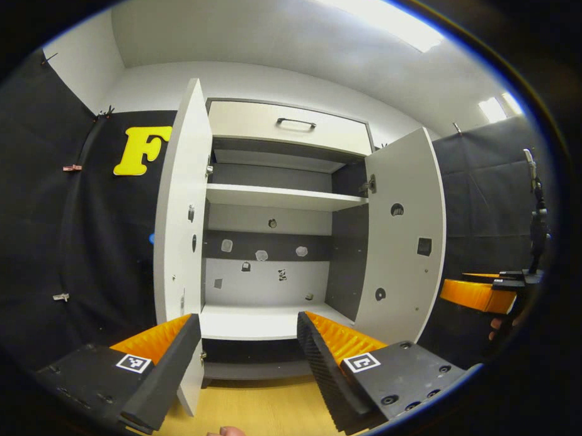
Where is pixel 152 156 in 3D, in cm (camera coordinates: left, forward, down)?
(21.9, 25.9, -11.9)

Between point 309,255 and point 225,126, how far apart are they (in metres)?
0.184

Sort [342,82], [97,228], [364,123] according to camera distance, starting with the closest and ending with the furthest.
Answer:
1. [364,123]
2. [97,228]
3. [342,82]

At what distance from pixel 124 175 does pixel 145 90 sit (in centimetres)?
24.2

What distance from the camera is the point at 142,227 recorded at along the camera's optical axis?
25.6 centimetres

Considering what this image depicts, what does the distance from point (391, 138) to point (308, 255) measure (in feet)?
1.409

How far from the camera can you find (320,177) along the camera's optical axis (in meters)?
0.246

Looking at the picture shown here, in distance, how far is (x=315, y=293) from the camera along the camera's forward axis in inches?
9.50

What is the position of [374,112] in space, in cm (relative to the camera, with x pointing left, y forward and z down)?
(-24.8, 45.0, -31.9)

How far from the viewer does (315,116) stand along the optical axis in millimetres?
157

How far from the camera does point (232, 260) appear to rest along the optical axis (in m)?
0.217

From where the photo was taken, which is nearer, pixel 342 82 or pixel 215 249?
pixel 215 249

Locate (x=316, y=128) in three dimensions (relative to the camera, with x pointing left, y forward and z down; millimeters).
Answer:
(-25, 155, -86)

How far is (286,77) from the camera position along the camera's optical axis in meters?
0.390

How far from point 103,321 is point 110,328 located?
0.074ft

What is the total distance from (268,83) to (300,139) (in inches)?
14.30

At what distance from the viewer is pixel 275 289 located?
0.751 ft

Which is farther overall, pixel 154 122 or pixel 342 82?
pixel 342 82

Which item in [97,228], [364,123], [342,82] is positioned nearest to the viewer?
[364,123]

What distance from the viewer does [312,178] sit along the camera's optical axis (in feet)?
0.796

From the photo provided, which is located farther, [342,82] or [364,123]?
[342,82]

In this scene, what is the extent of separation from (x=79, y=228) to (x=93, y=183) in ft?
0.330

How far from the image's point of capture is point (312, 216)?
24.4cm
